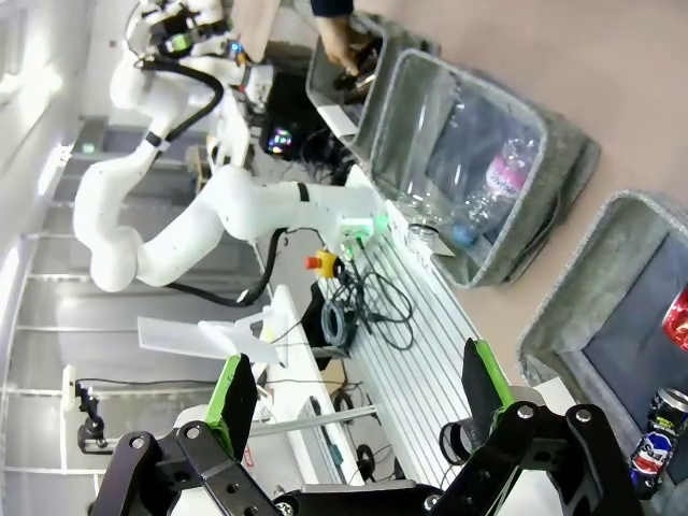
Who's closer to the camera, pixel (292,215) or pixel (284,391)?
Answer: Closer: pixel (292,215)
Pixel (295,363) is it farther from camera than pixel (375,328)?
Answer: Yes
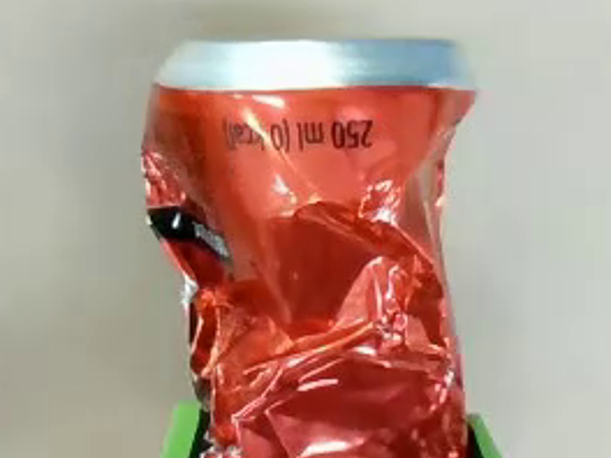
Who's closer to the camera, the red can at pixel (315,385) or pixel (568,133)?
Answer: Closer: the red can at pixel (315,385)
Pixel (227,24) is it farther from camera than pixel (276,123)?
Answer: Yes
